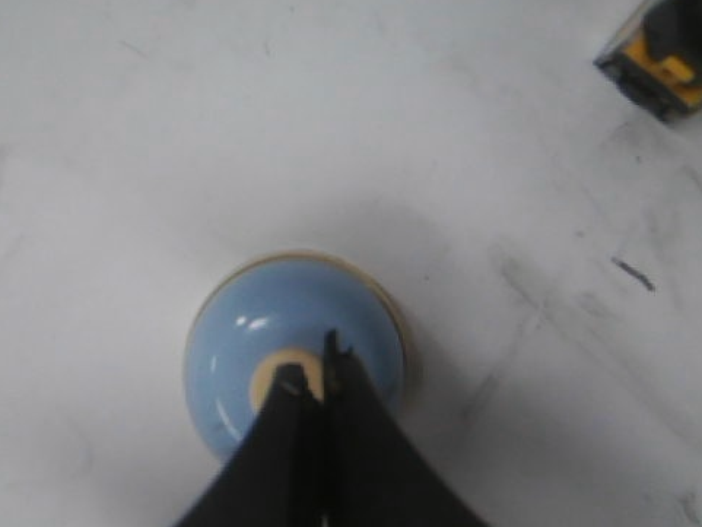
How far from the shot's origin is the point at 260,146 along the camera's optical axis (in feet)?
0.697

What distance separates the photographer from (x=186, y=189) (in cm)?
21.1

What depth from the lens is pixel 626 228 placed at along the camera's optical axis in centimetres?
22.0

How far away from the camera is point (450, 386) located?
0.216 meters

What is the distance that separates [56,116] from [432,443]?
14.7 centimetres

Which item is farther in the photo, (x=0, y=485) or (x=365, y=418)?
(x=0, y=485)

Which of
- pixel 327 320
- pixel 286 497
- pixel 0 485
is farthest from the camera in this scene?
pixel 0 485

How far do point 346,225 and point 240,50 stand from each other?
0.062m

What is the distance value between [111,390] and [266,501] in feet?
0.481

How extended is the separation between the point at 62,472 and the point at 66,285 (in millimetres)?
54

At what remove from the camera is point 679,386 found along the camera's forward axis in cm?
22.1

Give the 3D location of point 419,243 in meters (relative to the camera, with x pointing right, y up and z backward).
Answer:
(0.020, 0.006, -0.215)

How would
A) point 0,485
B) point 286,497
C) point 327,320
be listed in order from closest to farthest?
point 286,497 < point 327,320 < point 0,485

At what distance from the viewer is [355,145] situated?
0.214 m

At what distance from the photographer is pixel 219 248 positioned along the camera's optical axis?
0.694 feet

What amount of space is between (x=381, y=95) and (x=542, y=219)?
6.1 centimetres

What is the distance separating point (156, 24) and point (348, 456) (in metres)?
0.166

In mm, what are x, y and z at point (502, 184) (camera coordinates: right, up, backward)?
(45, 24, -218)

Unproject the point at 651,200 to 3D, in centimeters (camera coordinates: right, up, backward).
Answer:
(8.9, 1.9, -22.1)

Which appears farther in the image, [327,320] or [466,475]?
[466,475]

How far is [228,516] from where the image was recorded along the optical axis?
0.074 metres

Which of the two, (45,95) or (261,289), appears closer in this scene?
(261,289)

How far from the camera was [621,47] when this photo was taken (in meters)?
0.202
